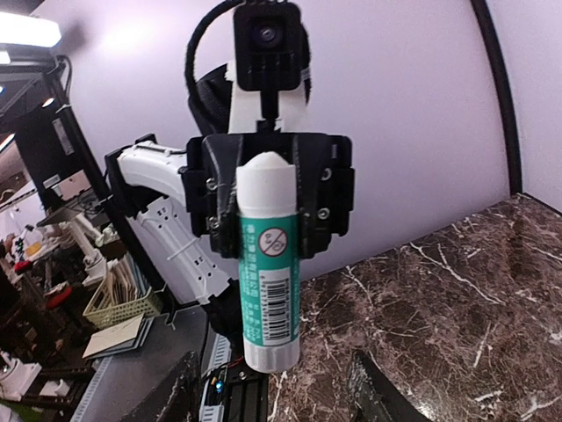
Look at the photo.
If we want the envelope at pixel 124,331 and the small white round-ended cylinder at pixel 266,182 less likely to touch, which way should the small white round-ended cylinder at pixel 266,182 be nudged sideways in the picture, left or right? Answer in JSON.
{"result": "right"}
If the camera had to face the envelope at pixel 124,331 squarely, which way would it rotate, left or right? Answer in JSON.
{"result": "left"}
